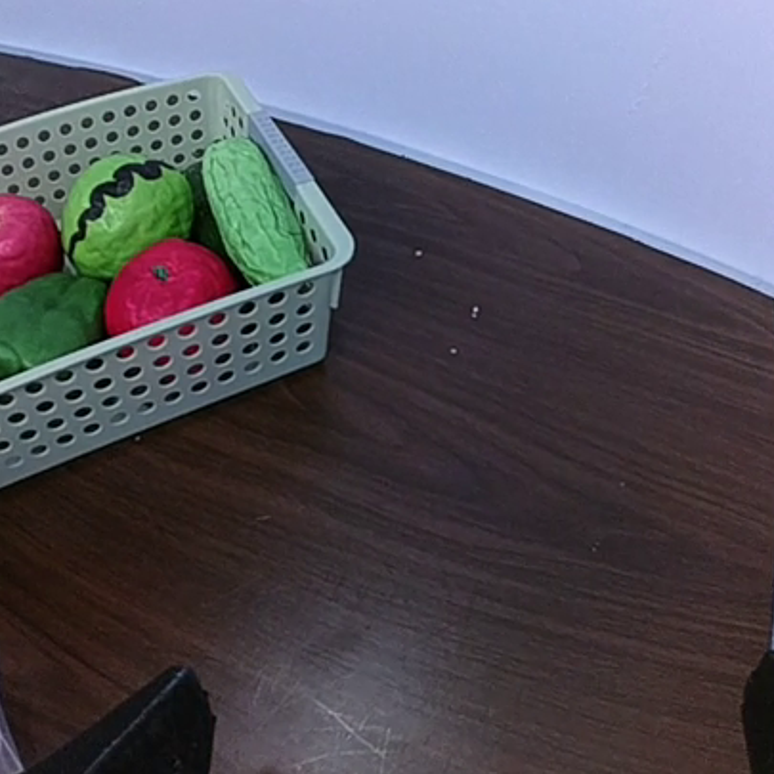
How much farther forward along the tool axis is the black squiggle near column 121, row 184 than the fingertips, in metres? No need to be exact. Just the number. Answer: 0.25
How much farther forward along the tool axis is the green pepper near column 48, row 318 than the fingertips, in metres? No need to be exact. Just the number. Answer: 0.18
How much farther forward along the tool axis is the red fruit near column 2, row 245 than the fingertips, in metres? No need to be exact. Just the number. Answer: 0.22
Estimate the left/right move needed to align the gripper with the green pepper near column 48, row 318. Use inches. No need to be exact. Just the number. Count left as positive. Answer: 8
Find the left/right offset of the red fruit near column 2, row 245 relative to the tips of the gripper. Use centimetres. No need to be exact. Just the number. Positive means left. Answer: 25
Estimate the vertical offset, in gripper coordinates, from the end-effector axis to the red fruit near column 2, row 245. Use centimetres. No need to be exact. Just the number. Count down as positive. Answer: -3
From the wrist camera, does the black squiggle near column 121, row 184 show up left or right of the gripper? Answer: left
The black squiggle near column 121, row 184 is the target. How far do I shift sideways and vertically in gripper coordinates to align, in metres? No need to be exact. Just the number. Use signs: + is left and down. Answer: (0.19, -0.05)
